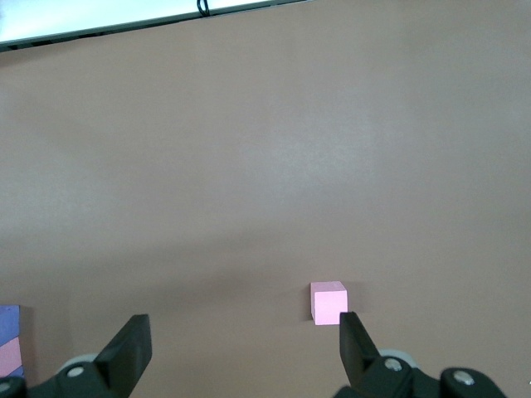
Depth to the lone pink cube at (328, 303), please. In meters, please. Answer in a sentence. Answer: From the viewpoint of this photo, the lone pink cube at (328, 303) is 0.583 meters away.
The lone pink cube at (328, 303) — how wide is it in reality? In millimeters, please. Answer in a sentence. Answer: The width of the lone pink cube at (328, 303) is 66 millimeters.
